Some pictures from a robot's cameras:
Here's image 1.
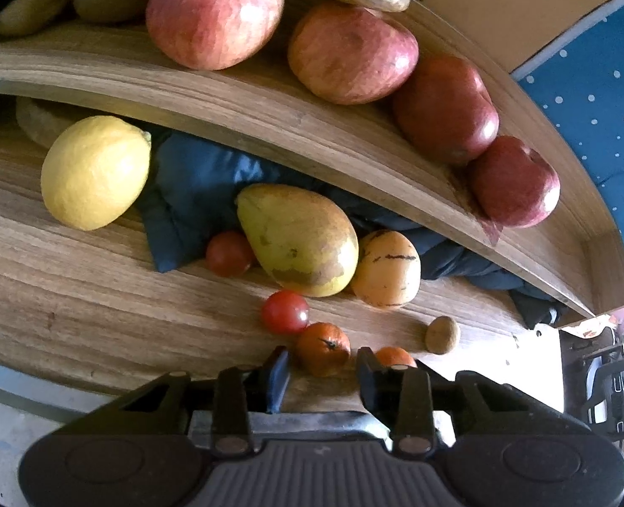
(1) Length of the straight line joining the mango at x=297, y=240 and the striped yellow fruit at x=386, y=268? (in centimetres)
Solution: Looks like 5.7 centimeters.
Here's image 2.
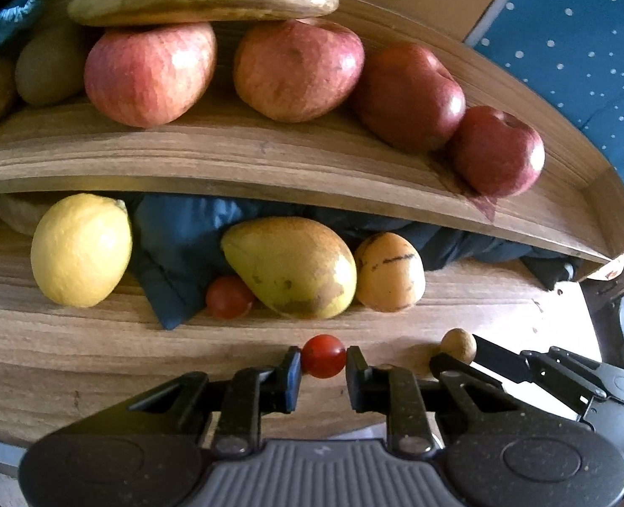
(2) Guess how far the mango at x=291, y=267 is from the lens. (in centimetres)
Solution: The mango at x=291, y=267 sits about 14.5 centimeters away.
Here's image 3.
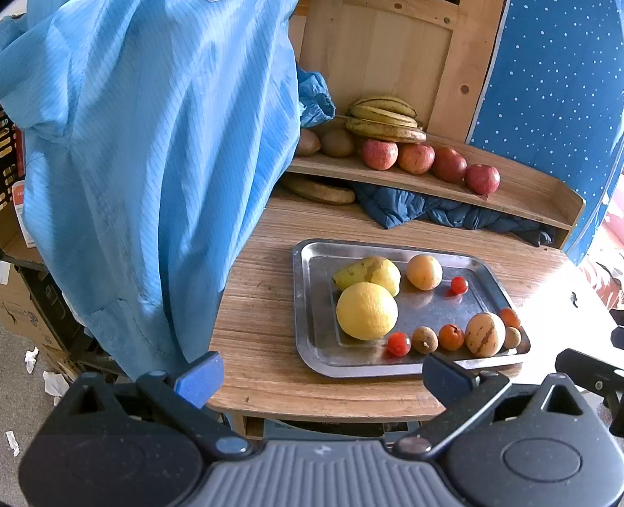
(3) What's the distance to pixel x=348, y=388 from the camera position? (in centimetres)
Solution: Approximately 26.1 centimeters.
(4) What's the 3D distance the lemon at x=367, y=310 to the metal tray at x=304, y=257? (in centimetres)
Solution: Somewhere around 13.1 centimeters.
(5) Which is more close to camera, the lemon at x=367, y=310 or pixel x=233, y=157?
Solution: The lemon at x=367, y=310, I think.
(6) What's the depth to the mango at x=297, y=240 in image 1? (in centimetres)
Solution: 14.6 centimeters.
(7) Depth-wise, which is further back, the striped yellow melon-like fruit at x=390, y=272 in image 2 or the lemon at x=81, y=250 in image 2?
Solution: Probably the striped yellow melon-like fruit.
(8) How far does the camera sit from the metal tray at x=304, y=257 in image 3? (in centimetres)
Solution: Close to 39.1 centimeters.
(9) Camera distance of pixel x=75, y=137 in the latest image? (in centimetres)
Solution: The camera is 23.0 centimeters from pixel x=75, y=137 in the latest image.
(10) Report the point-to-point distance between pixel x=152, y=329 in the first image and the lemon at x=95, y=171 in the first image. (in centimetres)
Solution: Approximately 8.3 centimeters.
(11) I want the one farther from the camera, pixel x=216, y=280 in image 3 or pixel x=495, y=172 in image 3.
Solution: I'd go with pixel x=495, y=172 in image 3.
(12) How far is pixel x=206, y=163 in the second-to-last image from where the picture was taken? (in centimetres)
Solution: Roughly 13.5 centimeters from the viewpoint.
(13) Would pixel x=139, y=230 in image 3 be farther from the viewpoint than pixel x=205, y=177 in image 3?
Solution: no
